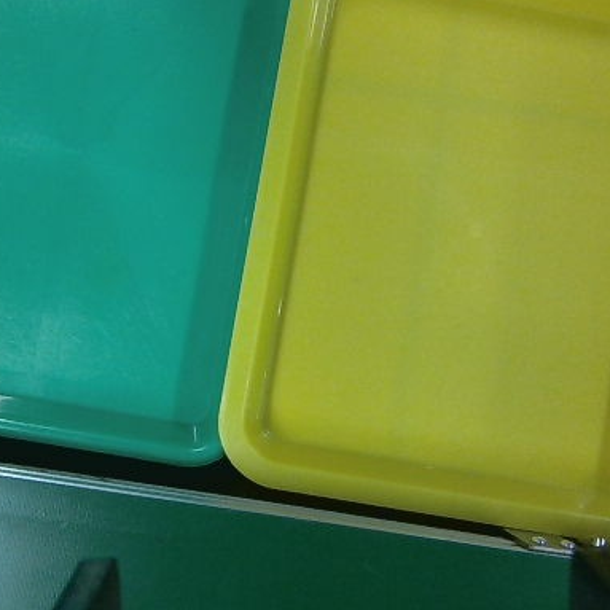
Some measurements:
**My fingers need to get to the yellow tray seen at (488, 207). Left or right, up or down, forward or back, by how much each? Say it as you would aloud.**
Right: one hundred eight millimetres / up: eighty-three millimetres / forward: two hundred ninety-four millimetres

